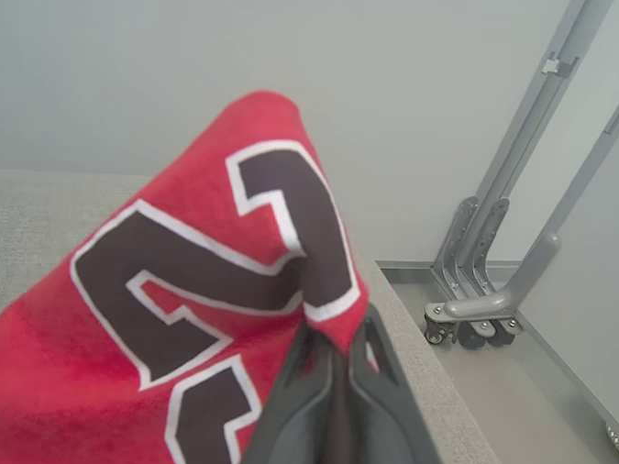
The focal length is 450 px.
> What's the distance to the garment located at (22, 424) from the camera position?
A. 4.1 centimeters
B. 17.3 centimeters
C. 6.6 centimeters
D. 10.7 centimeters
D
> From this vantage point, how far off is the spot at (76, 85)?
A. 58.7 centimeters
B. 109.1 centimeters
A
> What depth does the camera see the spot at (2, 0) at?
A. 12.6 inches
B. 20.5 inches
B
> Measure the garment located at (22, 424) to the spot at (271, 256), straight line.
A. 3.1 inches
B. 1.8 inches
A
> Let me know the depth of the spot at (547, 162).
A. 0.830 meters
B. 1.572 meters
A
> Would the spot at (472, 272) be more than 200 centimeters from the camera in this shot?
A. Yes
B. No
B
